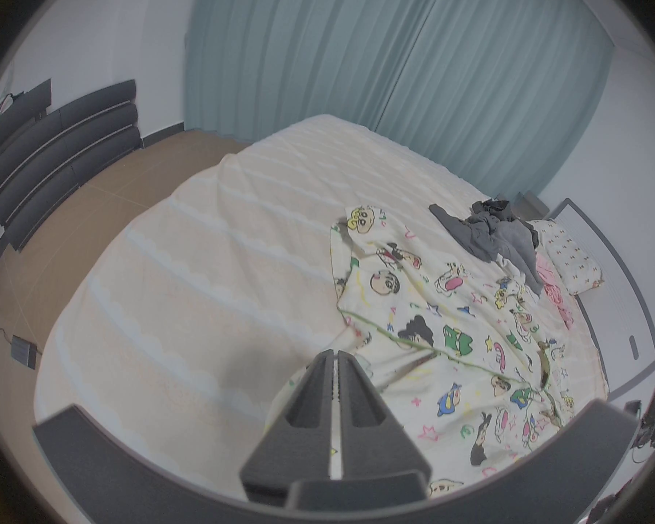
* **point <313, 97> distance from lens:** 1041mm
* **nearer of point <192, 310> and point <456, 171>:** point <192, 310>
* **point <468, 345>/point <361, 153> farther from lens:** point <361, 153>
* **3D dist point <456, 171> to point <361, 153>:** 1180mm
